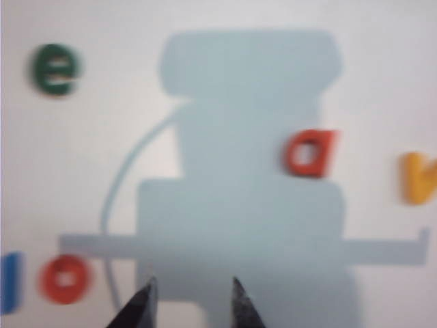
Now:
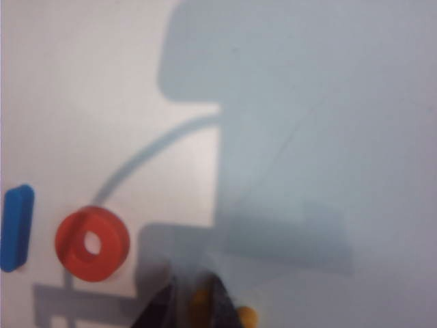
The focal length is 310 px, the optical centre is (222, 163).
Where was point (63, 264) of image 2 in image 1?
[52, 297]
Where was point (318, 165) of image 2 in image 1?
[195, 197]
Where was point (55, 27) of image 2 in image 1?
[22, 149]
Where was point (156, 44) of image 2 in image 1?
[88, 148]
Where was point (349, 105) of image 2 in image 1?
[202, 162]
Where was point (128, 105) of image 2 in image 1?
[77, 186]
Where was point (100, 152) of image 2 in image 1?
[64, 218]
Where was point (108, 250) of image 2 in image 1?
[81, 280]
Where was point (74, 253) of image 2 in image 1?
[58, 288]
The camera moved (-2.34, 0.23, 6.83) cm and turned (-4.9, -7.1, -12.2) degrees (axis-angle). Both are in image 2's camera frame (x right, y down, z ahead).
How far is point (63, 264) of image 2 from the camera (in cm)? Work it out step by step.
Same point in image 1: (52, 297)
Lens distortion: small
Without the rotation = (52, 297) rotated by (4.9, 7.1, 12.2) degrees = (83, 229)
Parallax in y = 229 - 264 = -35 px
Pixels from centre = 229 - 163 = 66 px
Depth = (focal length × move down - pixels from centre × move ahead) / parallax = (310 × 0.23 - 66 × 6.83) / (-35) = (71.3 - 450.78) / (-35) = -379.48 / (-35) = 10.8 cm
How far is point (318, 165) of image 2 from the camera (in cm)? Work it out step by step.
Same point in image 1: (195, 197)
Lens distortion: small
Without the rotation = (195, 197) rotated by (4.9, 7.1, 12.2) degrees = (230, 168)
Parallax in x = 230 - 318 = -88 px
Pixels from centre = 230 - 222 = 8 px
Depth = (focal length × move right - pixels from centre × move ahead) / parallax = (310 × (-2.34) - 8 × 6.83) / (-88) = (-725.4 - 54.64) / (-88) = -780.04 / (-88) = 8.9 cm
